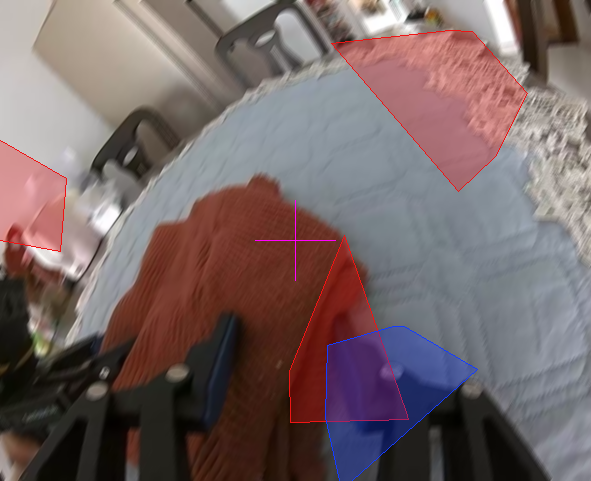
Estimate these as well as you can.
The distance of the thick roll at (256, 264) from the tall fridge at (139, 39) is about 1239 mm.
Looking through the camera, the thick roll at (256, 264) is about 127 mm away.
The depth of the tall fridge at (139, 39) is 783 mm.
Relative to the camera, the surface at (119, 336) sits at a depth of 175 mm.
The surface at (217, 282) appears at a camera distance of 130 mm.
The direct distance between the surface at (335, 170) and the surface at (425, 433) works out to 177 mm.
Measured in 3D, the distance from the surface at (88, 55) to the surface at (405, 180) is 1450 mm.
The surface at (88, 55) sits 786 mm from the camera.
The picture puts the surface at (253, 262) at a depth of 128 mm.
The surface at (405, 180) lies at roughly 154 mm from the camera.
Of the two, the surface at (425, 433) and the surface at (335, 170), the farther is the surface at (335, 170).
